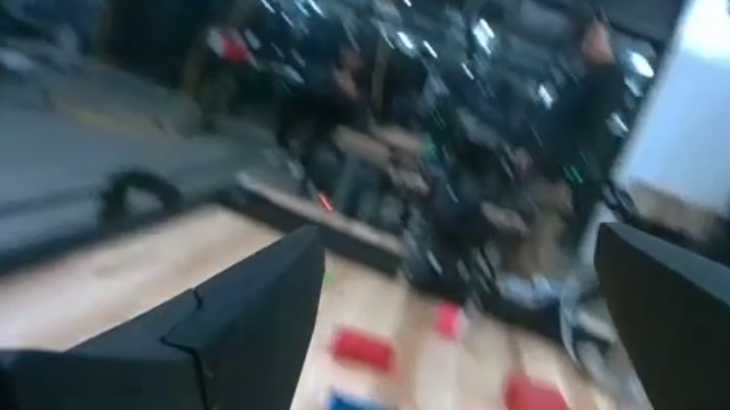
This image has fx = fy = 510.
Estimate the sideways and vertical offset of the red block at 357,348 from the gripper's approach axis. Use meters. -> left by 0.075 m, down by 0.294 m
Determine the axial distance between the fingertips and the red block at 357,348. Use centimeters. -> ~31.2 cm
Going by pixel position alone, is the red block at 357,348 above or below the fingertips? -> below
